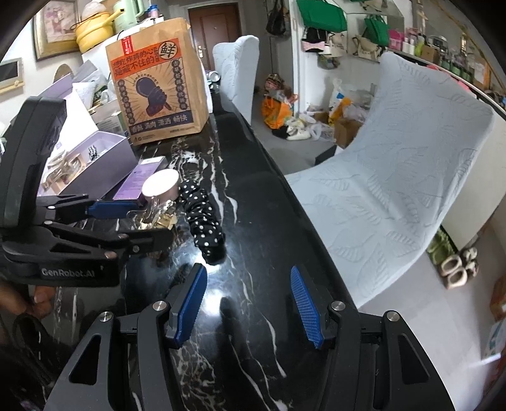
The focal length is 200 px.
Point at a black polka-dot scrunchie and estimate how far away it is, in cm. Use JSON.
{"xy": [206, 230], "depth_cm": 15.8}
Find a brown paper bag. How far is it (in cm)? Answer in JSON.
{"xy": [155, 66], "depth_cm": 22.9}
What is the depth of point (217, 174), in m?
0.24
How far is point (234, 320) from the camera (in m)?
0.13
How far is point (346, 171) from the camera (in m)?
0.60
